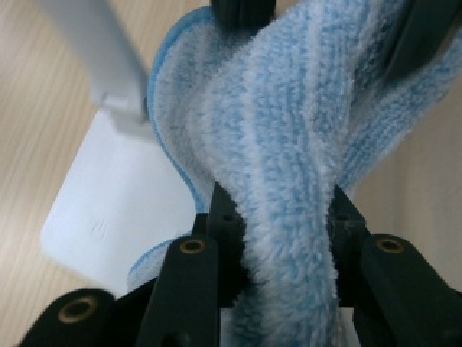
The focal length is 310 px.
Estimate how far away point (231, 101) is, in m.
0.084
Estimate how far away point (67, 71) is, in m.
0.265
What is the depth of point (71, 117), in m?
0.242
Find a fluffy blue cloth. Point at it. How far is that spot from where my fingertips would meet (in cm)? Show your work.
Where the fingertips would meet: pixel (273, 194), depth ≈ 11.4 cm
Fluffy blue cloth: pixel (279, 114), depth ≈ 8.0 cm
Forward = object depth - fingertip depth = 8.0 - 11.4 = -3.4 cm
Right of the fingertips ≈ -0.1 cm
Down from the fingertips ≈ -2.2 cm
Total distance = √(forward² + right² + down²) = √((-3.4)² + (-0.1)² + (-2.2)²) = 4.1 cm
